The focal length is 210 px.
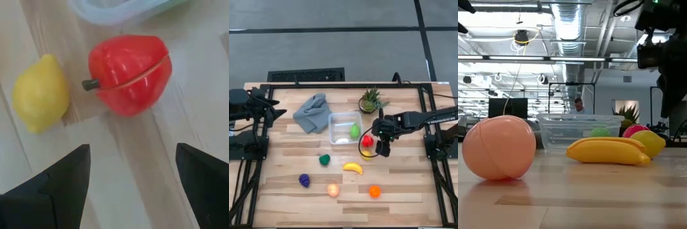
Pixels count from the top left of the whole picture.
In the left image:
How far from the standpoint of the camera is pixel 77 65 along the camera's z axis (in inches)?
7.36

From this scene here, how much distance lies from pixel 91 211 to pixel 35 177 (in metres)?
0.138

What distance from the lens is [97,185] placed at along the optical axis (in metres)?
0.188

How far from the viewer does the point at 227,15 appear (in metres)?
0.176

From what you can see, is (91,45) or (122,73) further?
(91,45)

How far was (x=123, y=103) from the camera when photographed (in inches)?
5.62

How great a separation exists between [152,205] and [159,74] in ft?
0.383

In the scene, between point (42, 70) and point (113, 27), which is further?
point (113, 27)

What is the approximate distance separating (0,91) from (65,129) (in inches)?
2.81

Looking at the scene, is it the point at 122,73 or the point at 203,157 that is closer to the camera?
the point at 203,157

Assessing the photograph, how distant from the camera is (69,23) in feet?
0.612

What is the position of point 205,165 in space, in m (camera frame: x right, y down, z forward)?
(0.034, 0.019, 0.077)

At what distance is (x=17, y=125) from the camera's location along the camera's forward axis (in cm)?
19.3

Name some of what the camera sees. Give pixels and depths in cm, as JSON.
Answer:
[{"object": "yellow lemon", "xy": [39, 92], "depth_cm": 15.0}, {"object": "red fruit", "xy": [128, 72], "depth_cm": 13.5}]

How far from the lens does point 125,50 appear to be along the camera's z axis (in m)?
0.138

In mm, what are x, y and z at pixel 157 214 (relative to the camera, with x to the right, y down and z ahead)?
(39, 90, 185)

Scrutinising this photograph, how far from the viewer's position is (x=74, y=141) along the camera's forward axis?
18.9 centimetres
